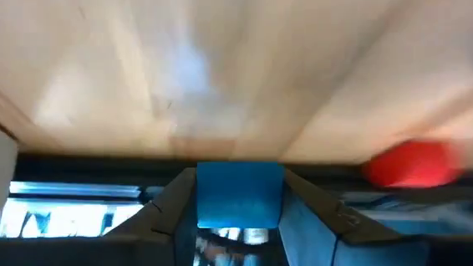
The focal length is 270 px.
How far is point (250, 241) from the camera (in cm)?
19.0
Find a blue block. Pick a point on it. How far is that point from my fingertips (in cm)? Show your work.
Where the fingertips would meet: at (238, 179), depth ≈ 11.0 cm
Blue block: at (239, 185), depth ≈ 9.4 cm
Ahead = object depth − fingertip depth = 9.4 − 11.0 = -1.6 cm
Right of the fingertips ≈ -0.1 cm
Down from the fingertips ≈ -0.1 cm
Total distance = √(ahead² + right² + down²) = √((-1.6)² + (-0.1)² + (-0.1)²) = 1.6 cm
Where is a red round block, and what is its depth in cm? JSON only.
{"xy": [419, 164], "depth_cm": 15.6}
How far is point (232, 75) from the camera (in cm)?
10.6
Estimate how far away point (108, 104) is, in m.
0.124
